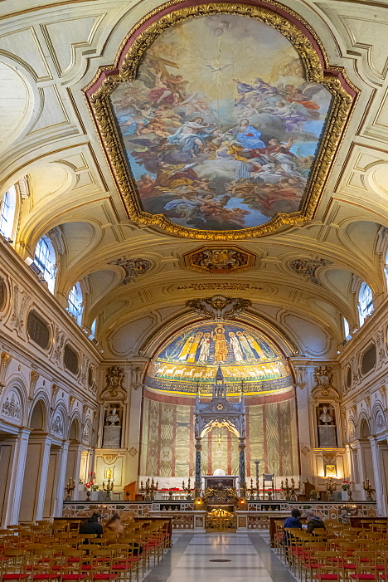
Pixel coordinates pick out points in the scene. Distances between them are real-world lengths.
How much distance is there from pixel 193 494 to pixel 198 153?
805 inches

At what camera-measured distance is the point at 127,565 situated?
1016 cm

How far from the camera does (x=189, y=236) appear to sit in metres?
23.5

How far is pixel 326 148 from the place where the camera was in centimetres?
1676

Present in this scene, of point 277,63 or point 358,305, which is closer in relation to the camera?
point 277,63

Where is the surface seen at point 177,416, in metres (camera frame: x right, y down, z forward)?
(-0.99, 7.81, 36.51)

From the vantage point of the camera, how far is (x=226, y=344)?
1444 inches

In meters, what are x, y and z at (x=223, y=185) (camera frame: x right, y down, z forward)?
(1.01, -3.60, 19.38)

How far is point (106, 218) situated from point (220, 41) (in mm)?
9477

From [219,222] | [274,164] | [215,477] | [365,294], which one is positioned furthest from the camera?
[215,477]

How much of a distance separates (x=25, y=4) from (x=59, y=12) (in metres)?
0.75

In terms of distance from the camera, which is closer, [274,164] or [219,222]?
[274,164]

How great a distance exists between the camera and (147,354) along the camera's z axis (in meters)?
33.4

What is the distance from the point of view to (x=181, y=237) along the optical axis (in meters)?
23.5

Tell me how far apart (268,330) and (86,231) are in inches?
572

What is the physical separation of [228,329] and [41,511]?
1725 cm

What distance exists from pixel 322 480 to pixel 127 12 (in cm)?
2568

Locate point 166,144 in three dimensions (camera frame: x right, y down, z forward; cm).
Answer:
(-83, -438, 1693)

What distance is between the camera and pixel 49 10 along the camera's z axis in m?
11.7

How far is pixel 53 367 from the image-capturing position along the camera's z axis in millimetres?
22670

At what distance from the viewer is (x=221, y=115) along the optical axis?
51.6 feet

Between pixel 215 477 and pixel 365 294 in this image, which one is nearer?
pixel 365 294

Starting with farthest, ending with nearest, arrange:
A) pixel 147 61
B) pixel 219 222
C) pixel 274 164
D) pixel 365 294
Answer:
pixel 365 294
pixel 219 222
pixel 274 164
pixel 147 61
